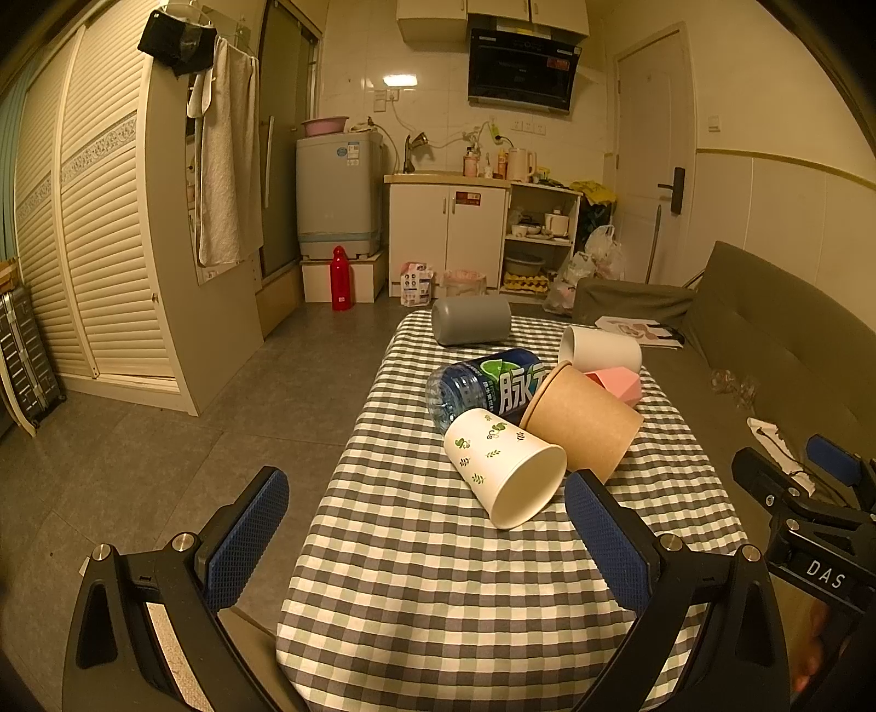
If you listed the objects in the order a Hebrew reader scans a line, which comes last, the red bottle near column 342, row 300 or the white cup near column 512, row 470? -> The red bottle.
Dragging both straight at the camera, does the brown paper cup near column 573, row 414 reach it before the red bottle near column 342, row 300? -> Yes.
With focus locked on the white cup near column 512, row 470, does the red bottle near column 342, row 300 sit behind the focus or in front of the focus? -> Behind the focus.
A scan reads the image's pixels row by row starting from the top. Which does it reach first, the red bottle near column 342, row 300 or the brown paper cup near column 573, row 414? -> The red bottle.
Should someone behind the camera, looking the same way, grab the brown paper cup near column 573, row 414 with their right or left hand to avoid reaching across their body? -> Right.
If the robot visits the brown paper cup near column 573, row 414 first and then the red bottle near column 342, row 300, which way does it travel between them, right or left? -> Left.
